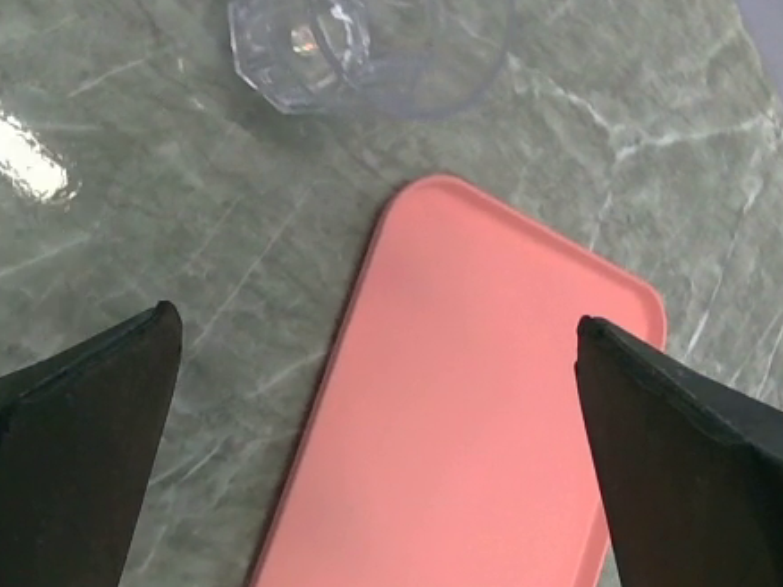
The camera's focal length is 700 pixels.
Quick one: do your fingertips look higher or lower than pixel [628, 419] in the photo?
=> higher
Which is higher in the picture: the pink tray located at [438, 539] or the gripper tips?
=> the gripper tips
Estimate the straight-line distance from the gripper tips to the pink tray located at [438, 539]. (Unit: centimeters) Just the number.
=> 24.9
